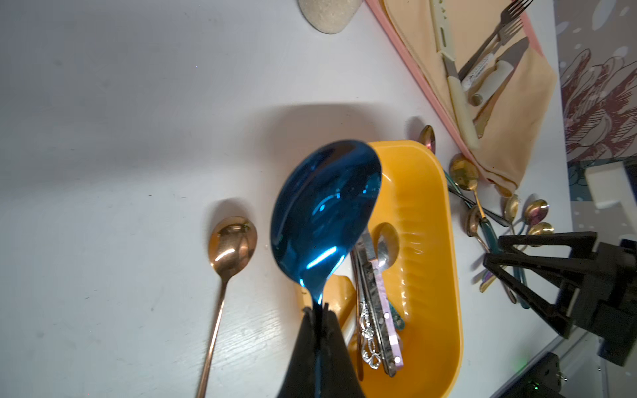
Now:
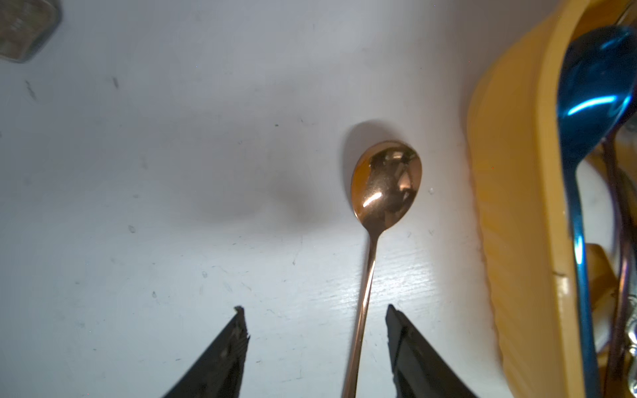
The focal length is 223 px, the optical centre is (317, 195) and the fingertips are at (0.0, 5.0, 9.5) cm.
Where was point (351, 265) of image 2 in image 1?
[205, 305]
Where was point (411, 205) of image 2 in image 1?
[251, 259]
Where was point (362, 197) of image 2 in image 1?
[215, 253]
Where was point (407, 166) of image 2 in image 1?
[245, 235]
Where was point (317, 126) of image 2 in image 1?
[186, 199]
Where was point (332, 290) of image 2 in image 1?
[187, 328]
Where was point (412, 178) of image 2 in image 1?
[248, 242]
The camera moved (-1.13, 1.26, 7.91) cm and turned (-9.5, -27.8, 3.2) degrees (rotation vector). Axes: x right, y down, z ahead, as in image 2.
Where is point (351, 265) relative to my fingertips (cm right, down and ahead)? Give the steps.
Same point in image 1: (205, 305)
Lens distortion: small
With the camera's turn undone = (205, 305) rotated by (9.5, 27.8, -3.2) degrees = (329, 256)
Parallax in x = 329 − 351 = -22 px
Pixels from centre = 329 − 317 = 12 px
Depth = (focal length × move right − pixels from centre × move ahead) ÷ parallax = (223 × (-1.13) − 12 × 7.91) ÷ (-22) = (-251.99 − 94.92) ÷ (-22) = -346.91 ÷ (-22) = 15.8 cm
Right of the camera ≈ 2.4 cm
Down from the camera ≈ 4.6 cm
Offset = (right, down, depth) − fingertips = (2.4, 4.6, 15.8) − (0.0, 5.0, 9.5) = (2.4, -0.4, 6.3) cm
Would closing now pinch that exact spot? no
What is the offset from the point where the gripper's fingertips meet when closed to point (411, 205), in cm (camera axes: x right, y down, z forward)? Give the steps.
Same point in image 1: (251, 259)
Lens distortion: small
With the camera's turn undone = (251, 259) rotated by (9.5, 27.8, -3.2) degrees = (365, 219)
Parallax in x = 365 − 411 = -46 px
Pixels from centre = 365 − 317 = 48 px
Depth = (focal length × move right − pixels from centre × move ahead) ÷ parallax = (223 × (-1.13) − 48 × 7.91) ÷ (-46) = (-251.99 − 379.68) ÷ (-46) = -631.67 ÷ (-46) = 13.7 cm
Right of the camera = (x − centre x) × depth ÷ focal length = (411 − 317) × 13.7 ÷ 223 = 5.8 cm
Down from the camera = (y − centre y) × depth ÷ focal length = (205 − 195) × 13.7 ÷ 223 = 0.6 cm
Offset = (right, down, depth) − fingertips = (5.8, 0.6, 13.7) − (0.0, 5.0, 9.5) = (5.8, -4.4, 4.2) cm
Would closing now pinch that exact spot? no
